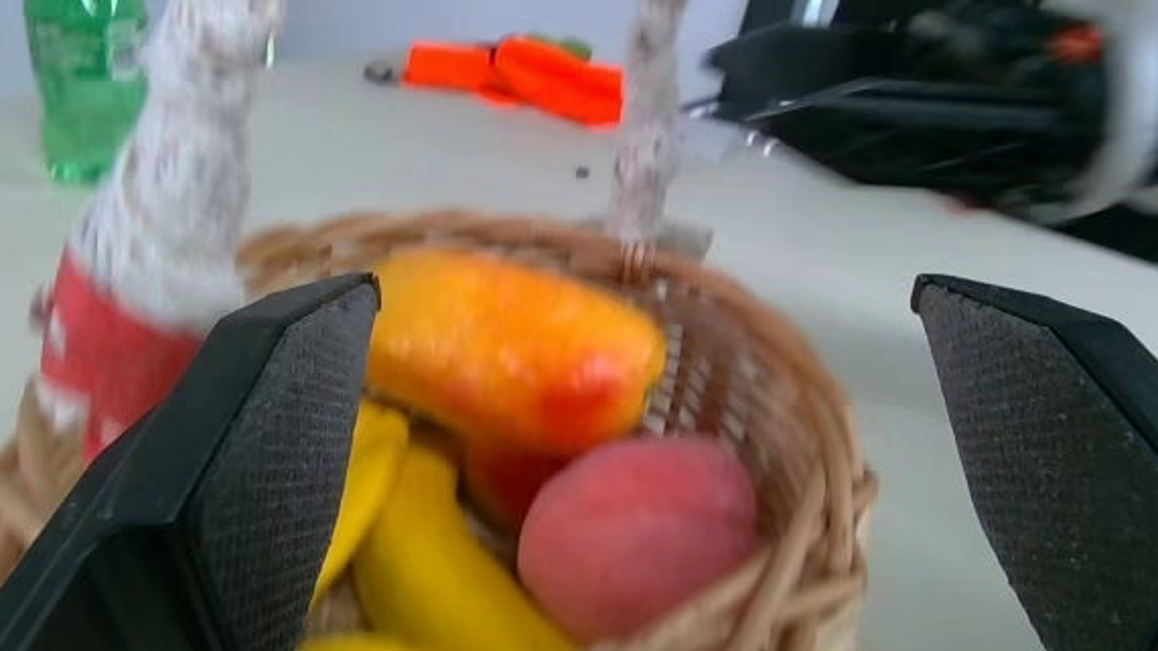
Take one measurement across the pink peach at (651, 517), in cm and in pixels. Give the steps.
True size ≈ 6.4 cm
Opposite edges: (534, 596), (737, 461)
Size in the image = √((737 − 534)² + (596 − 461)²) = 244 px
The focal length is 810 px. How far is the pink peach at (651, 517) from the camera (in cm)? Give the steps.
Distance = focal length × true size ÷ size in the image = 810 × 6.4 ÷ 244 = 21.2 cm
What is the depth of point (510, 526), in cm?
24.2
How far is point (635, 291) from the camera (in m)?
0.267
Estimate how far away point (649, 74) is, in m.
0.238
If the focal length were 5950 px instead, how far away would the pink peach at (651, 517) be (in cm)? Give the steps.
Distance = focal length × true size ÷ size in the image = 5950 × 6.4 ÷ 244 = 156.1 cm
